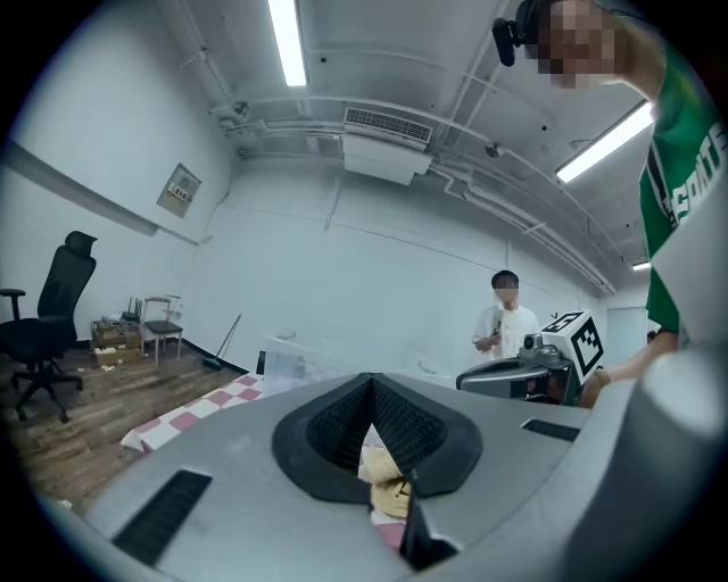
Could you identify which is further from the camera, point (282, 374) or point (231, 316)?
point (231, 316)

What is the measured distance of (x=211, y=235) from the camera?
1.89 m

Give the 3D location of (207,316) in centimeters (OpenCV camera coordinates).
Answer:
(-210.5, 35.4, 177.9)

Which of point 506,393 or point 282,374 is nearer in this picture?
point 506,393

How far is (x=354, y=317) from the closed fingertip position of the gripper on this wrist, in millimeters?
1841

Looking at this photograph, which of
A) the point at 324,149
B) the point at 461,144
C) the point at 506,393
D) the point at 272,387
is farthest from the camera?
the point at 324,149

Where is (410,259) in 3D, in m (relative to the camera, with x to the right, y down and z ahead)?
(0.526, -0.370, 2.048)

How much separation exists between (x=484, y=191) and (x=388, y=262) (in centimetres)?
140.8

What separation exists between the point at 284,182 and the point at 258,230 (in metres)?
0.78

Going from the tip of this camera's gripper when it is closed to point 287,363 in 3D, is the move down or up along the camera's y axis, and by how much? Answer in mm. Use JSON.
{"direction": "down", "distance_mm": 159}

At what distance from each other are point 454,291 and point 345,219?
164.5 centimetres

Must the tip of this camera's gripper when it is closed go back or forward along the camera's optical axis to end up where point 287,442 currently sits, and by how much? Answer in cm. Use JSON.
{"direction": "back", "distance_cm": 6.3}

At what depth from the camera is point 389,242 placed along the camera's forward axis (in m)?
2.06

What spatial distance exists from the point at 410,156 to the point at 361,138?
0.55 metres

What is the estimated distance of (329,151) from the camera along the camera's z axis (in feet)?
6.67

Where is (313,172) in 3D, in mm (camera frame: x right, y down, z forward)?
(-753, -1659, 2084)

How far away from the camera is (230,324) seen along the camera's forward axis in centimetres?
180.1

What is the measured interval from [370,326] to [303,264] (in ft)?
3.53

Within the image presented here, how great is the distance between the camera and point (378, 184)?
7.014 feet

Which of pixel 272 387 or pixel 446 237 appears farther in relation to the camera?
pixel 446 237

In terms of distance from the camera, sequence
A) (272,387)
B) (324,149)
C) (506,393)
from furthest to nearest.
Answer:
(324,149) → (272,387) → (506,393)

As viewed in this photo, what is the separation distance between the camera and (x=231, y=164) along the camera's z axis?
183.5 cm

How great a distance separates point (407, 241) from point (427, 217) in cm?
47.0

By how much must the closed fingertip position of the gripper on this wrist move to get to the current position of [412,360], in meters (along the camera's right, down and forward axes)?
(0.216, 0.299, 0.689)

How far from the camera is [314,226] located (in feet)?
6.61

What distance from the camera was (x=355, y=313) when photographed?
1.93 meters

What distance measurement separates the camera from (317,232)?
6.595 feet
